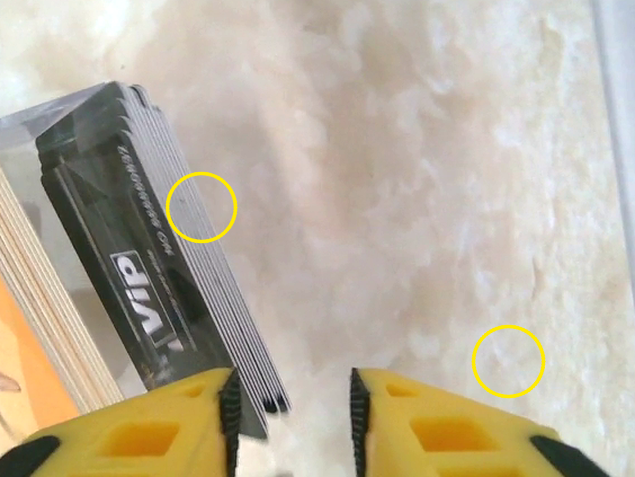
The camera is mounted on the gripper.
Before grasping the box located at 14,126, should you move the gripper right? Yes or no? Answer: no
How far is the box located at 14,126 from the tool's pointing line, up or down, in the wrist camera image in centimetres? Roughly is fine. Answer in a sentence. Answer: In the tool frame, the box located at 14,126's up/down displacement from the approach line is 5 centimetres up.
